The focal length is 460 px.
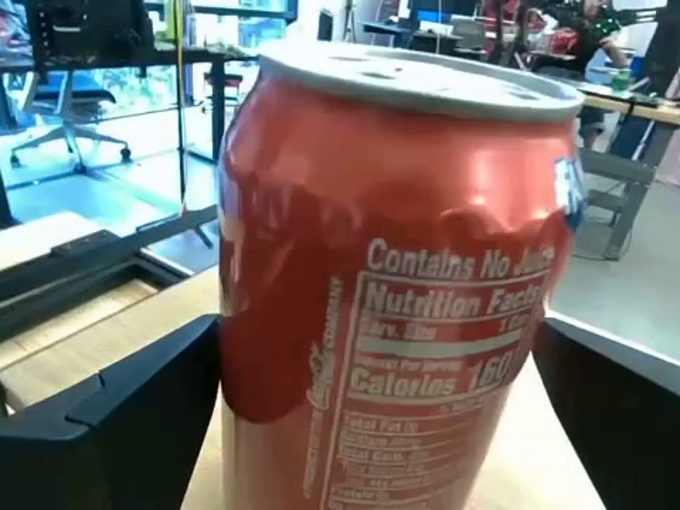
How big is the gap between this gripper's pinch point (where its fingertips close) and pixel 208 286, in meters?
0.14

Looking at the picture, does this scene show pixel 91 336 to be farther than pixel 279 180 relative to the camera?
Yes

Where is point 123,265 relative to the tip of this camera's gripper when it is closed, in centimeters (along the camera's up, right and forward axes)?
(0.8, -22.9, 35.3)

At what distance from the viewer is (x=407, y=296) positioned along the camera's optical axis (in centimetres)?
6.6

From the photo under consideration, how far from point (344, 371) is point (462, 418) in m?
0.02

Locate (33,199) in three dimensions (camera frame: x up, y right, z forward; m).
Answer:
(0.285, -1.562, 2.345)

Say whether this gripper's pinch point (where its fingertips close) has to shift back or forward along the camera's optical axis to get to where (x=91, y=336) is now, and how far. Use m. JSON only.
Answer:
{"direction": "forward", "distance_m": 0.075}

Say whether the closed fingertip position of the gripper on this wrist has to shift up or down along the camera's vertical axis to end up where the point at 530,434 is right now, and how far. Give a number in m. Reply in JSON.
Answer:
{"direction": "down", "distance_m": 0.047}

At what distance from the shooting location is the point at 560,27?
2.79 meters

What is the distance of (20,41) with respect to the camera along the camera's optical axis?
177.9cm

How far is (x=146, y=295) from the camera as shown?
17.91 inches

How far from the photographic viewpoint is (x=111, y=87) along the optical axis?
9.390 feet

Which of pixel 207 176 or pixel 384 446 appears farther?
pixel 207 176

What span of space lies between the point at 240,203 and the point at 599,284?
8.292 ft

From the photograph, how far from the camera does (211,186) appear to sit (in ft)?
9.22

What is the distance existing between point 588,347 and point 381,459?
4.4cm

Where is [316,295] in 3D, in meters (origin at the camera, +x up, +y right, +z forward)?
(-0.006, -0.003, 0.069)

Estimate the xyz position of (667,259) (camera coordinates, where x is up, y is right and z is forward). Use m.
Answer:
(-0.028, 1.863, 2.556)

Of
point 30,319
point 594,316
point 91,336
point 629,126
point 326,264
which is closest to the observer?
point 326,264

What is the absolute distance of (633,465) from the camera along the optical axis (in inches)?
2.96

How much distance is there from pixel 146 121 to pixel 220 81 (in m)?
0.78

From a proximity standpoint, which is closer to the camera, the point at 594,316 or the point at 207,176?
the point at 594,316

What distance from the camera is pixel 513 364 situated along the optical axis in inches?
3.11

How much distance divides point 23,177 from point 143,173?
613mm

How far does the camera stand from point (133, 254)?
0.48m

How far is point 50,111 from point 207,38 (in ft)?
3.12

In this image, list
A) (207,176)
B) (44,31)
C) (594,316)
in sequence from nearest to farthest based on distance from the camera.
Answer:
(44,31)
(594,316)
(207,176)
